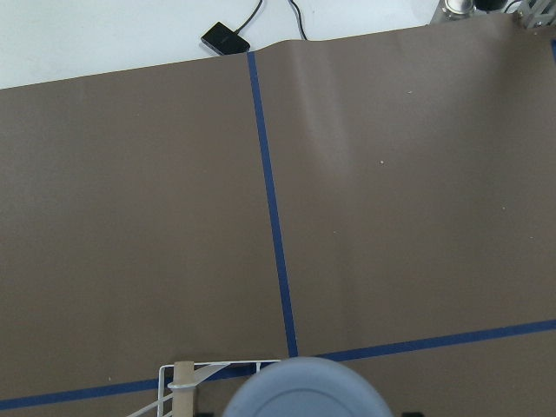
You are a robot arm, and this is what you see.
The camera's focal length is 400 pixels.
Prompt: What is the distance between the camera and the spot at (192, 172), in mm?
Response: 505 mm

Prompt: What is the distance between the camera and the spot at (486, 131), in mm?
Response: 500 mm

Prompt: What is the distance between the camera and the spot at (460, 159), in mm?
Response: 492 mm

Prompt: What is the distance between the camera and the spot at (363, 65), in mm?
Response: 534 mm

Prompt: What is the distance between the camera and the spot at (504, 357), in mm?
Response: 429 mm

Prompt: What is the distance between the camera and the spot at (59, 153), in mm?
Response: 521 mm

